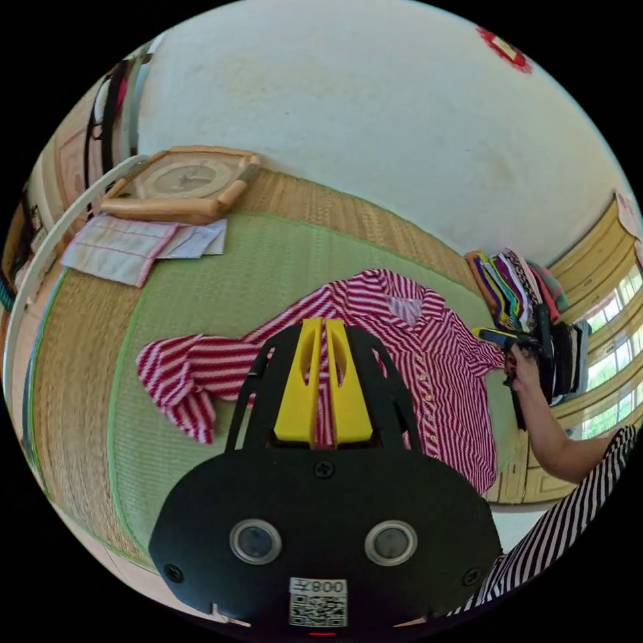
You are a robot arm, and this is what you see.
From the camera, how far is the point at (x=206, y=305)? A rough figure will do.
10 in
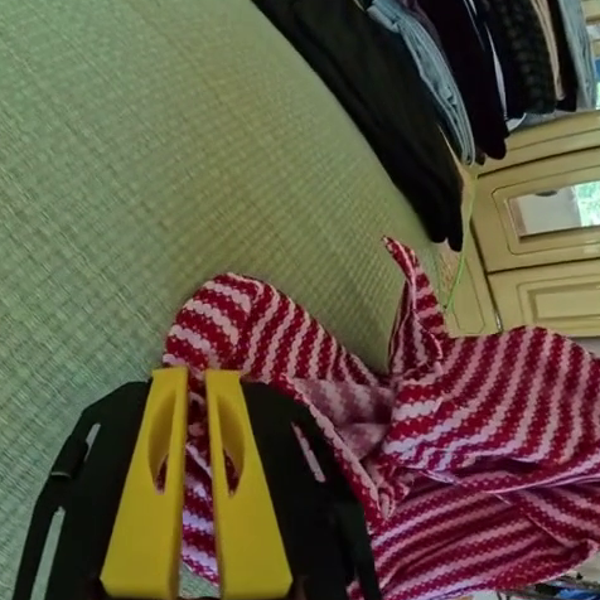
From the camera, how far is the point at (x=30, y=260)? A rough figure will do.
5 in
